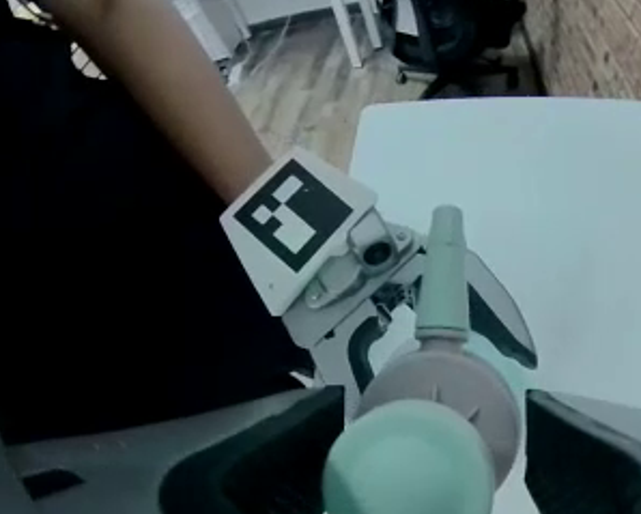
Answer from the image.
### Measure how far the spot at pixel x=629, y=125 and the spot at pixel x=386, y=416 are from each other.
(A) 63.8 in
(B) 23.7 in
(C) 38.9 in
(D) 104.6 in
(B)

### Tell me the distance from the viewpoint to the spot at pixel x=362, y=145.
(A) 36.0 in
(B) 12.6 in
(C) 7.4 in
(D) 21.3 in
(D)

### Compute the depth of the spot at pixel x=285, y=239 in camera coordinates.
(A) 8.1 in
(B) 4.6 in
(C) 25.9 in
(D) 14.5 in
(A)

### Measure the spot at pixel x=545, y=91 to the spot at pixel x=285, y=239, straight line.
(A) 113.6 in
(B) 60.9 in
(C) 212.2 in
(B)

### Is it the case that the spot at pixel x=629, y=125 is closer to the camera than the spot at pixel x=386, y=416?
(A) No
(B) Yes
(A)

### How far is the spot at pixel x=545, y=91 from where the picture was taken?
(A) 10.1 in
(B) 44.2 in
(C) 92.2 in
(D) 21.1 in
(B)

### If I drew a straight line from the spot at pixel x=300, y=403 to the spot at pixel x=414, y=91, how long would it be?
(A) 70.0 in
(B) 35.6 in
(A)

